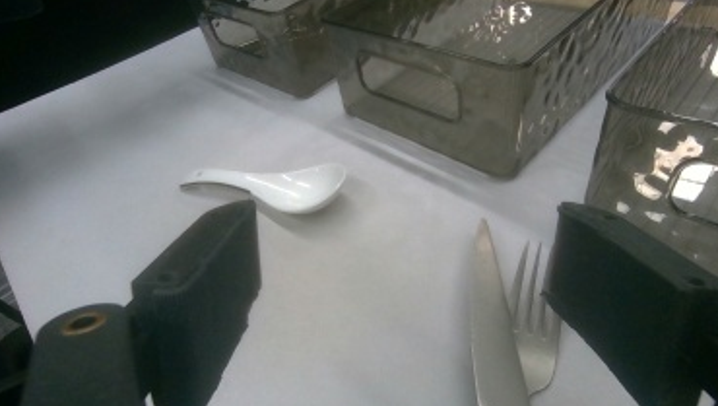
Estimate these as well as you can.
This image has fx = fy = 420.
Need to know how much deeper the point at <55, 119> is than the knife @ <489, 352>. approx. 24.7 cm
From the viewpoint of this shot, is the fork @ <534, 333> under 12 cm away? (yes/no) no
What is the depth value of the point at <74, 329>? approx. 6.2 cm
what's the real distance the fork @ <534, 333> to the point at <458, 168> approx. 11.8 cm
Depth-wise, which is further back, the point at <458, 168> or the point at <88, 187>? the point at <88, 187>
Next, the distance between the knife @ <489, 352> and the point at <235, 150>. approx. 23.9 cm
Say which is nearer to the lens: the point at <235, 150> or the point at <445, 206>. the point at <445, 206>
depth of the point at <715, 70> approx. 29.7 cm
